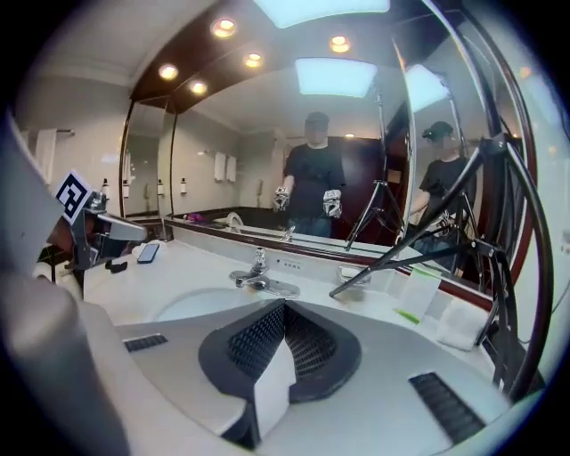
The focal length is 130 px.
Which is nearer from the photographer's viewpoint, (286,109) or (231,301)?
(231,301)

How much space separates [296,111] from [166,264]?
206.9 centimetres

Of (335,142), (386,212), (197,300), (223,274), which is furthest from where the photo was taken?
(335,142)

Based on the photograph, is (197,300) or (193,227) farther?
(193,227)

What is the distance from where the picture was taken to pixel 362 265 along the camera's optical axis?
0.39 m

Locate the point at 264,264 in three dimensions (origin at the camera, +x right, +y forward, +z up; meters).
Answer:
(-0.069, 0.402, -0.111)

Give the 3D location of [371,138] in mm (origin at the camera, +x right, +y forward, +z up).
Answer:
(1102, 1371, 1172)

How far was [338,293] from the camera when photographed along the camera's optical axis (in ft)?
1.32

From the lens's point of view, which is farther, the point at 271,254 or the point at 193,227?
the point at 193,227

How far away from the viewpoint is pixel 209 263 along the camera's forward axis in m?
0.55

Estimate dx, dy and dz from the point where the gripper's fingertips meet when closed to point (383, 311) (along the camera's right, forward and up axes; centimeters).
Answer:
(29.2, 20.2, -18.9)

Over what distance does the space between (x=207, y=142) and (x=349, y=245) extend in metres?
1.86

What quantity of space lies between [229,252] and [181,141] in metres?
1.42

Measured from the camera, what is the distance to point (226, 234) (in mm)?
568

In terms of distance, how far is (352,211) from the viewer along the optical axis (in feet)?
5.28

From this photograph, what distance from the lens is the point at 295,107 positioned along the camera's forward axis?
1.35 m

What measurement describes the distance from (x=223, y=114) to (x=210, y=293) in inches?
81.85

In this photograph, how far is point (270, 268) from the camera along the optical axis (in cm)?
52.7

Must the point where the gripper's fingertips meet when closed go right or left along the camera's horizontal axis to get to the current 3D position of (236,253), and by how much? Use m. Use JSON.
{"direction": "left", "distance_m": 0.216}

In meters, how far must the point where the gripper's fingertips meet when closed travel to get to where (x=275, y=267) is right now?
0.42

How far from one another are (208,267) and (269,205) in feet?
5.32

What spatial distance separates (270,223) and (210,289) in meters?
1.75

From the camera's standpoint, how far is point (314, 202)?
106.9cm

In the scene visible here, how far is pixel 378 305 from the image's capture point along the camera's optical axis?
1.102 feet

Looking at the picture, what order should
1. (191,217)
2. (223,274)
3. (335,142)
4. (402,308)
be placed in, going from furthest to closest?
(335,142)
(191,217)
(223,274)
(402,308)

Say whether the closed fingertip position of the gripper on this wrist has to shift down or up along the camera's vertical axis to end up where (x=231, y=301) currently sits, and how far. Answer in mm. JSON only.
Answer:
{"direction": "down", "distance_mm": 172}

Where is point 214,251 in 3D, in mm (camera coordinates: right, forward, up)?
(-364, 625, -114)
